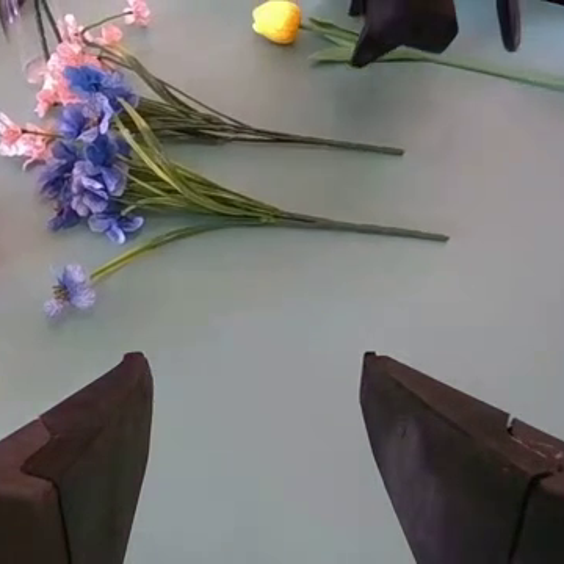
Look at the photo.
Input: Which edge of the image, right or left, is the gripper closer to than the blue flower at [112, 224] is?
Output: right
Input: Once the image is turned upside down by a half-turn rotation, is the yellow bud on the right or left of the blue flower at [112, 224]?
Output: left
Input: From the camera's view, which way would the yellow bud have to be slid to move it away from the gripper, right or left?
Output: right
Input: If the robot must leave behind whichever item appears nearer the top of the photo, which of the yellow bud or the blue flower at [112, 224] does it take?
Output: the blue flower
